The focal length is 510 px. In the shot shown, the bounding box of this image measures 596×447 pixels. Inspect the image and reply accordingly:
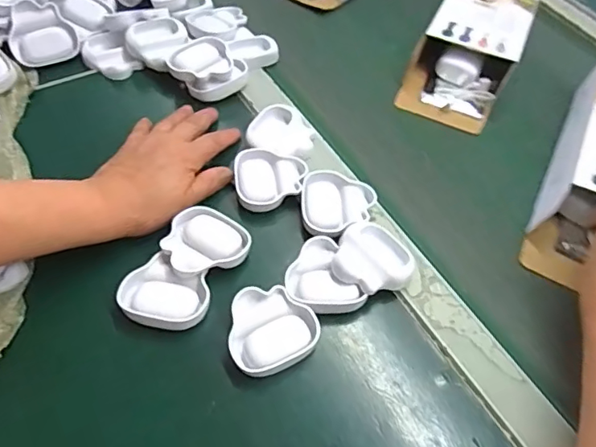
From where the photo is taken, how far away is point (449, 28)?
0.53 meters

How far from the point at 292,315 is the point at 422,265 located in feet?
0.38

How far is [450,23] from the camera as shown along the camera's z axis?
1.738 ft

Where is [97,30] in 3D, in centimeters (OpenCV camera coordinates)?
(-21.4, -20.6, 55.4)

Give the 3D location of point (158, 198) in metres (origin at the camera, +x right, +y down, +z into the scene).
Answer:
(-0.109, -0.019, 0.404)

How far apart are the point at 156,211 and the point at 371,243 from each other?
0.560 ft

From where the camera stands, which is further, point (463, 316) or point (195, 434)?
point (463, 316)

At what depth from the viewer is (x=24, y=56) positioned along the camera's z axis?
53.5 centimetres

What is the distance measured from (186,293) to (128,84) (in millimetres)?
277

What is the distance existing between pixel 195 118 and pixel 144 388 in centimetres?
24.1

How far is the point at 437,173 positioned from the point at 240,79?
8.81 inches

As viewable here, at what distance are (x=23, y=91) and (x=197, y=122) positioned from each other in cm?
18.5

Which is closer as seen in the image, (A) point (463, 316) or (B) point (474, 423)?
(B) point (474, 423)

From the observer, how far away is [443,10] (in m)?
0.55

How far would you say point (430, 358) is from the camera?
0.37 meters

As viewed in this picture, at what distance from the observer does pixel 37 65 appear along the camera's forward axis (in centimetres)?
53.3

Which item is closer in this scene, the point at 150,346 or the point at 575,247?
the point at 150,346

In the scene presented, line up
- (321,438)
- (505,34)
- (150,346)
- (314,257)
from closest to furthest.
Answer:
1. (321,438)
2. (150,346)
3. (314,257)
4. (505,34)

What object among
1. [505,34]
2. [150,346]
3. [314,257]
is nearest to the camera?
[150,346]

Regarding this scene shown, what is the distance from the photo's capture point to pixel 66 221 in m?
0.36

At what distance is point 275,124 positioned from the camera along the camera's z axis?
0.48 metres

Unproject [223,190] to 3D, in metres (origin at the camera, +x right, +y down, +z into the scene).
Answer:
(-0.065, -0.029, 0.448)

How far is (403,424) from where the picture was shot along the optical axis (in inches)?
13.43
